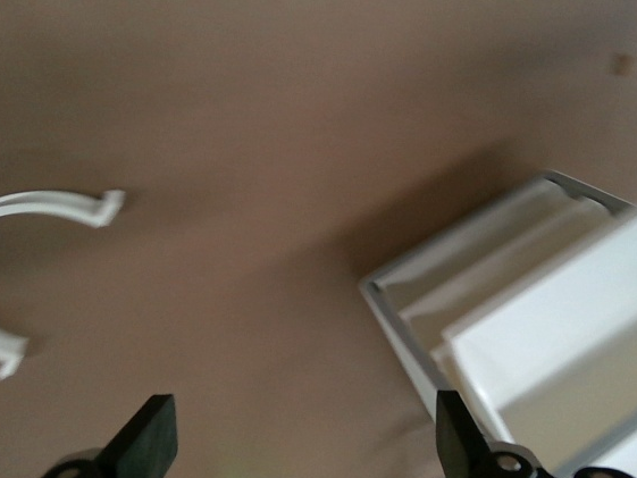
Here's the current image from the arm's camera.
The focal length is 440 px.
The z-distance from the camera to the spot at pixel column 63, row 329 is 0.428 m.
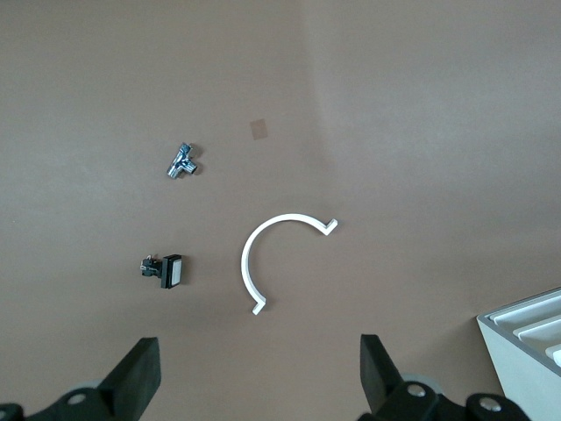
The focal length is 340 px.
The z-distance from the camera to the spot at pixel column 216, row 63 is 0.539 m.
